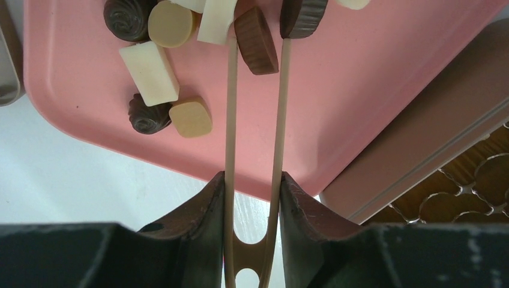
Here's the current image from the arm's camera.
Which half of the photo would you search to find the part of the pink tray @ (379, 49), left or right?

Right

If the photo were rotated a quarter turn counterclockwise, would the white block @ (143, 56) end up nearer the bottom or top?

Bottom

Is it true that the white block @ (143, 56) is anywhere but the right half of the image?

Yes

